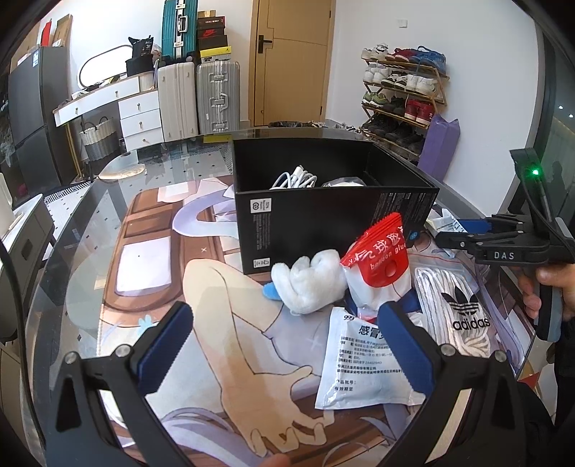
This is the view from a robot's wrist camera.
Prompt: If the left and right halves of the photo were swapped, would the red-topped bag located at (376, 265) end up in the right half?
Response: No.

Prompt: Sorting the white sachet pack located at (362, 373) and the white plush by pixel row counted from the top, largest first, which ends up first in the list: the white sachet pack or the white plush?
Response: The white sachet pack.

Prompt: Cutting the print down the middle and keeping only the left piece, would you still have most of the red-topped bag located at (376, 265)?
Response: No.

